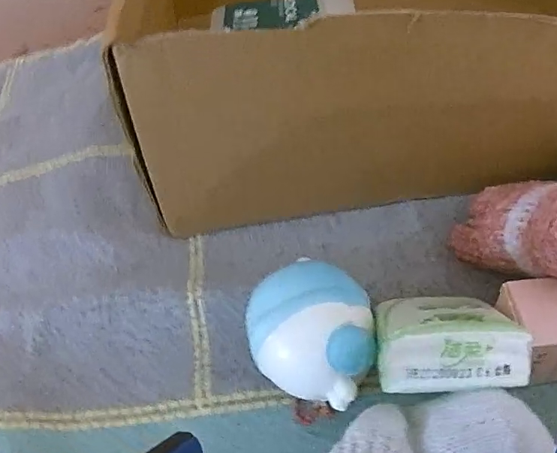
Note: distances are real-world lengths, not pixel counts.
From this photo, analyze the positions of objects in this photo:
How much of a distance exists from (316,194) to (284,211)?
17 millimetres

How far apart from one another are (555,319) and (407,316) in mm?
53

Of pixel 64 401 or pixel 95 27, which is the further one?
pixel 95 27

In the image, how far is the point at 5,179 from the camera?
0.959 feet

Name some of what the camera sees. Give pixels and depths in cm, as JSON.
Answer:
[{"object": "worktop", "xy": [34, 268], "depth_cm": 24.7}, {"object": "cardboard box", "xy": [407, 118], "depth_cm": 20.9}]

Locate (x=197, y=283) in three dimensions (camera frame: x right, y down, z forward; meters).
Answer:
(-0.034, 0.023, 0.234)

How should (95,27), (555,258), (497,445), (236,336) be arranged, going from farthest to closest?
(95,27), (236,336), (555,258), (497,445)

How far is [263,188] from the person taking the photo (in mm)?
233

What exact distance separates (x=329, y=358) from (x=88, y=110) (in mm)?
229

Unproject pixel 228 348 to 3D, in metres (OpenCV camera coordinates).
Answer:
(-0.020, 0.047, 0.214)

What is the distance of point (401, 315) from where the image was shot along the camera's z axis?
173 mm

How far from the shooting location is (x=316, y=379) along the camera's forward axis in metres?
0.17

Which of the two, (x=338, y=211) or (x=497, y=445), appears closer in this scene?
(x=497, y=445)

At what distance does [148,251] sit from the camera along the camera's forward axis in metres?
0.25

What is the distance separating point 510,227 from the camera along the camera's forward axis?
19.1cm

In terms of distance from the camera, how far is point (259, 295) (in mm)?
189

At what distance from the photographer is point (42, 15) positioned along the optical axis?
0.44 meters

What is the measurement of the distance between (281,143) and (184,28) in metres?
0.20
